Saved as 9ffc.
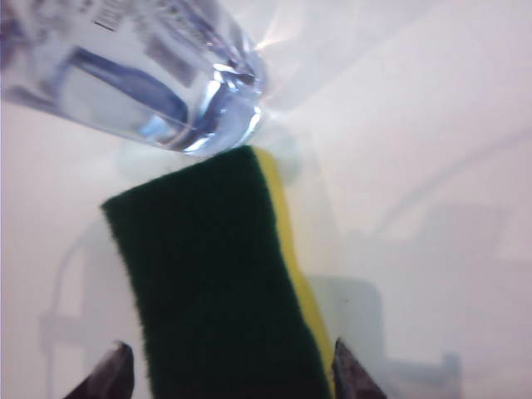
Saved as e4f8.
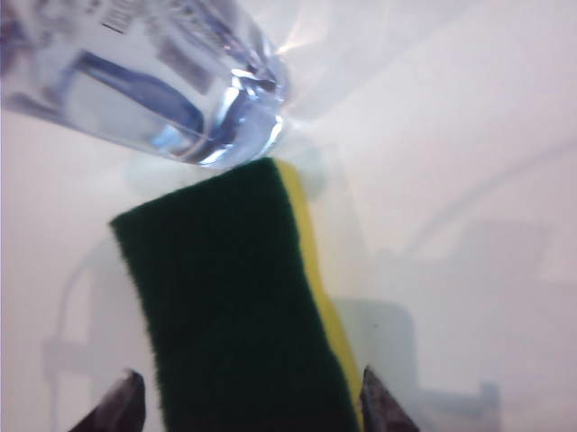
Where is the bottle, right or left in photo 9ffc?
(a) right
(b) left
(b) left
